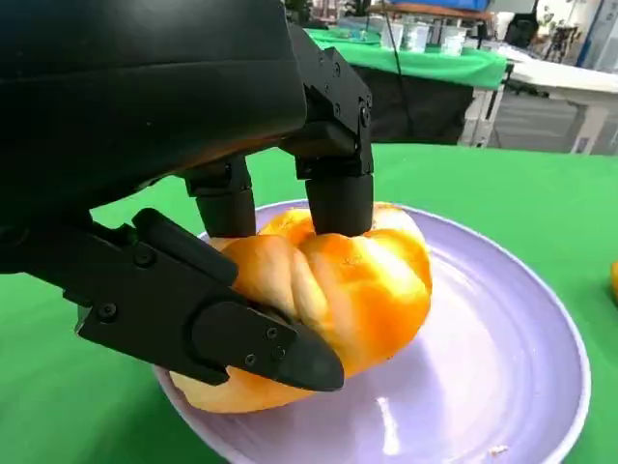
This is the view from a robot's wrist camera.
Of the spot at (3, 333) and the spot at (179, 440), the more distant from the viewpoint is the spot at (3, 333).
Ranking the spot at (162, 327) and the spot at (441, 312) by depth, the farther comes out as the spot at (441, 312).
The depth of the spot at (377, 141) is 36.8 inches.
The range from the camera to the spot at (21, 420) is 5.5 inches.
